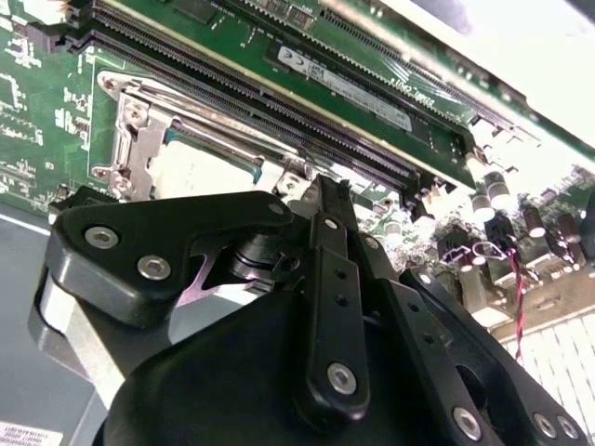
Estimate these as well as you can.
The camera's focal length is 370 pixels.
### Please verify whether the lens is less than 40 mm from the surface at <530, 403>.
nope

### So how far away from us is the surface at <319, 299> in this picture?
roughly 79 mm

### depth from camera for the surface at <301, 44>
roughly 116 mm

